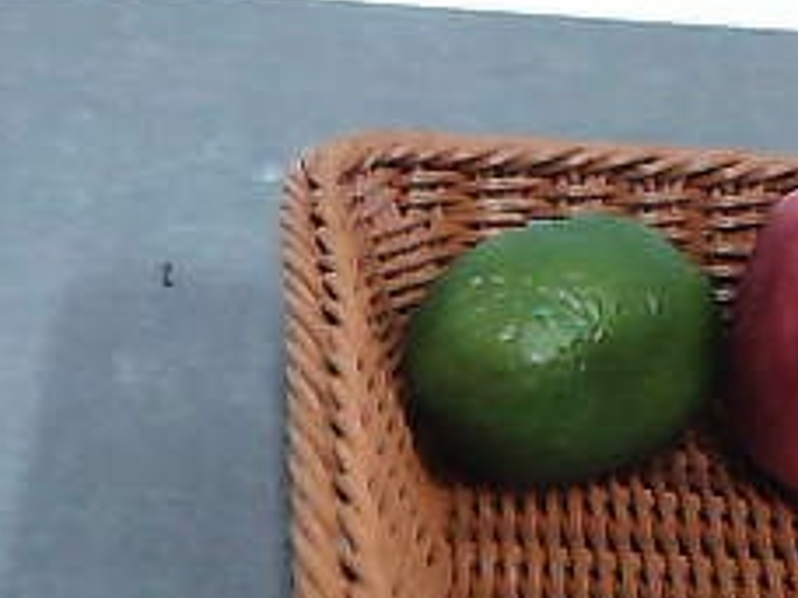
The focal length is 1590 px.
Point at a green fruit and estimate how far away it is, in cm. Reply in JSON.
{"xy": [561, 351], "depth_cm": 33.3}
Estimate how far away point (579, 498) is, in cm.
36.4
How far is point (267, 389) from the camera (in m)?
0.418
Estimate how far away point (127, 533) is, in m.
0.359
